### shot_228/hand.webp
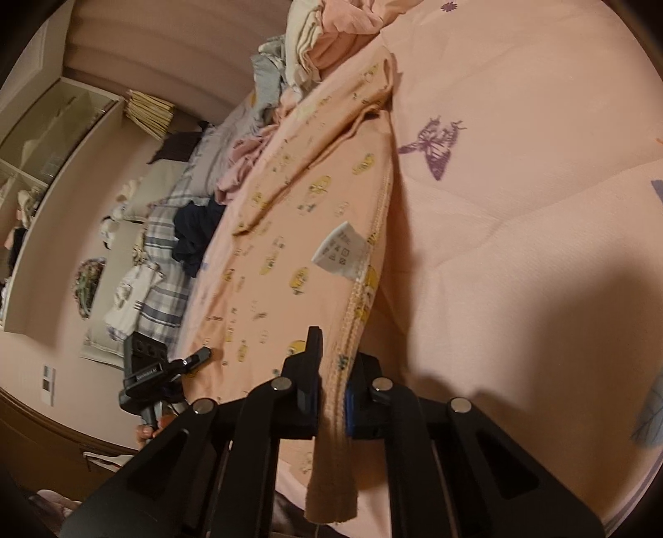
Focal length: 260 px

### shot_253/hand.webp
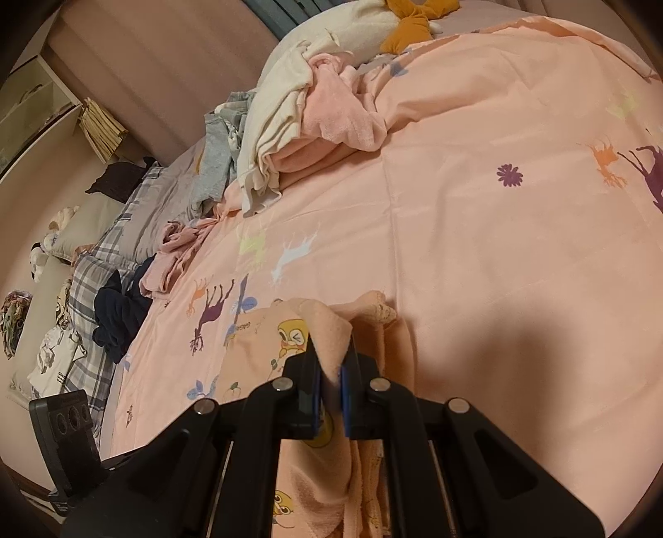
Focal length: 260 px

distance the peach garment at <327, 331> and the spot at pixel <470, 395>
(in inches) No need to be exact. Around 4 inches, point to point.
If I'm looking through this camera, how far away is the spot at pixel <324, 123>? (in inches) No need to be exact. I'd estimate 10 inches.
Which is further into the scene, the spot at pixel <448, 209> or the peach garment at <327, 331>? The spot at pixel <448, 209> is farther.
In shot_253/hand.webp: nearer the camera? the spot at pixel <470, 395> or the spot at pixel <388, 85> The spot at pixel <470, 395> is the nearer one.
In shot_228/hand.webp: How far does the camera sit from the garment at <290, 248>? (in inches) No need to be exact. Approximately 9 inches.
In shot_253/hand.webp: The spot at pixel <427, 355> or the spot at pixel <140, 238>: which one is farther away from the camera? The spot at pixel <140, 238> is further away.
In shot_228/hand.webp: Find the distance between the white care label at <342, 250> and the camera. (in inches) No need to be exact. Looks like 4 inches.
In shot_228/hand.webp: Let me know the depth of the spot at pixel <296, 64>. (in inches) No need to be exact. It's 16 inches away.
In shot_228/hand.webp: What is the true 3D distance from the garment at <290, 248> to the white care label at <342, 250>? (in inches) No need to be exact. Roughly 5 inches in a straight line.
